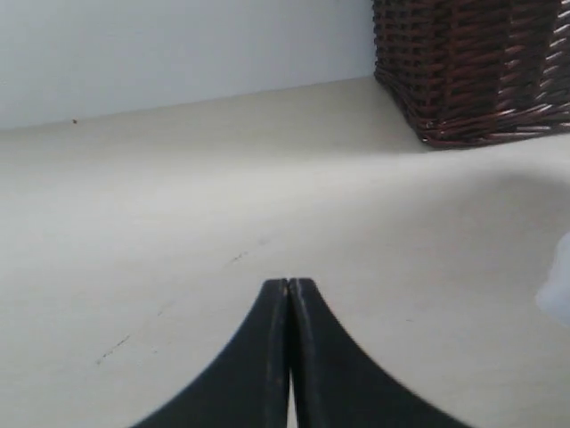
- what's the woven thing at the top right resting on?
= a pale, scuffed flat surface
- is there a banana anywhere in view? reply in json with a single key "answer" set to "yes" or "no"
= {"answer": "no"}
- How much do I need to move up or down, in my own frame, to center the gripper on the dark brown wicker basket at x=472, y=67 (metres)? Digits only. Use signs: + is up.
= 0.037
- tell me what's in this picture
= a dark gripper points over a pale, scuffed surface with a dark brown wicker basket at the top right and part of a whitish object at the right edge.
